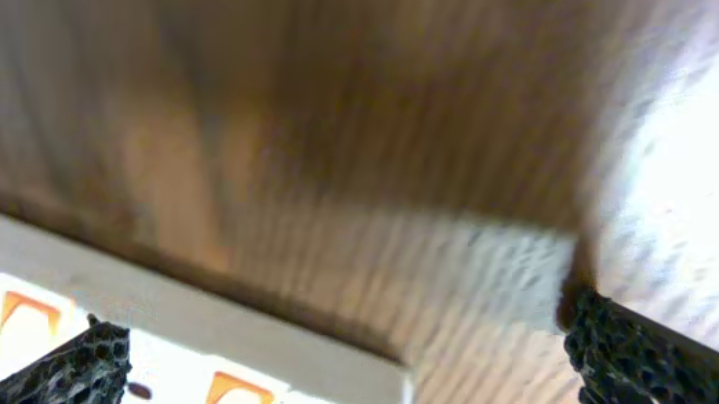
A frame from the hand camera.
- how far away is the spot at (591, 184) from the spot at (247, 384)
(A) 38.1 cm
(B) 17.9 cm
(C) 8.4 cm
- (C)
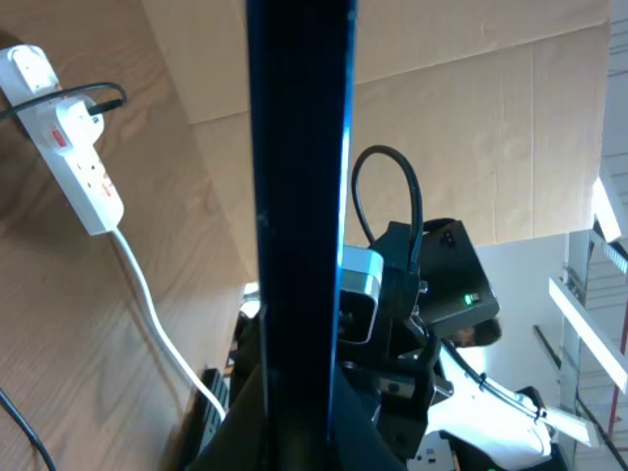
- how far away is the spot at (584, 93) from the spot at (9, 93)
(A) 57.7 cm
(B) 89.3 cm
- (B)
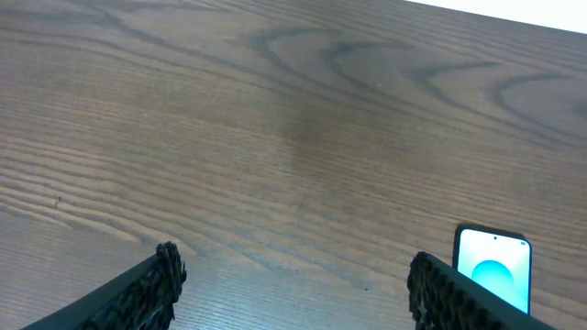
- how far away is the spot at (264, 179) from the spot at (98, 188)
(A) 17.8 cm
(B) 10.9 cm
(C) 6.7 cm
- (A)
